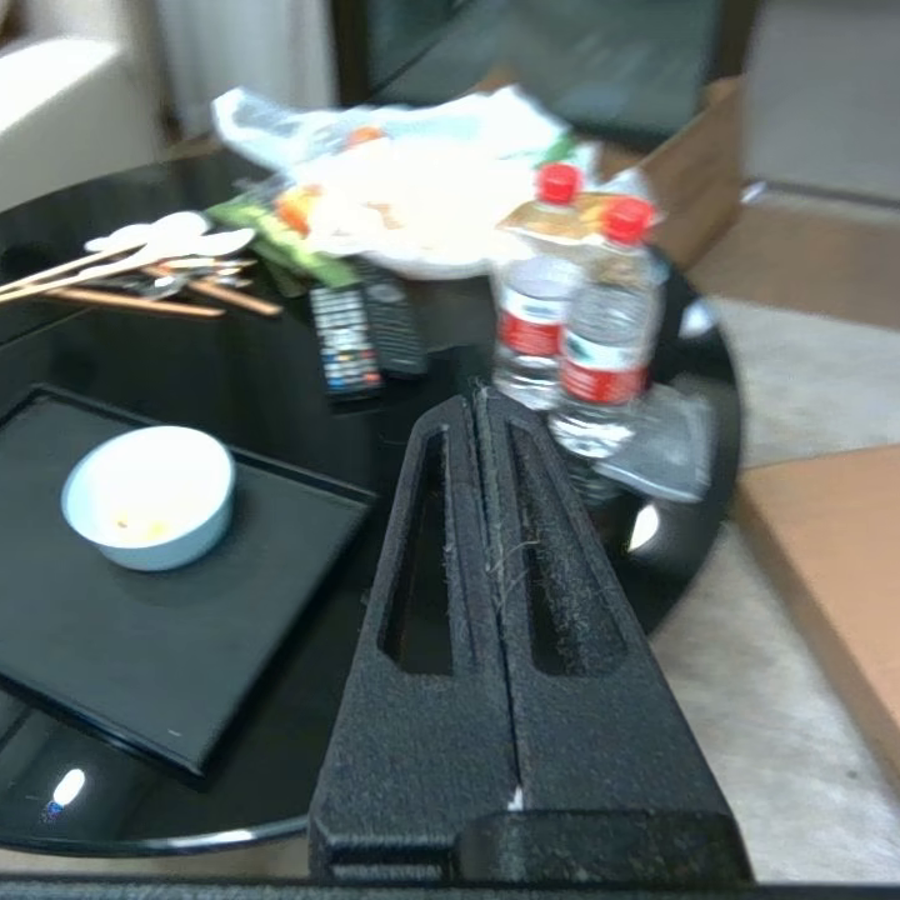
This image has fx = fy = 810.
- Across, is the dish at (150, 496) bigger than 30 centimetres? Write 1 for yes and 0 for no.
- 0
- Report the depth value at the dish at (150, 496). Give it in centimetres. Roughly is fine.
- Approx. 64 centimetres
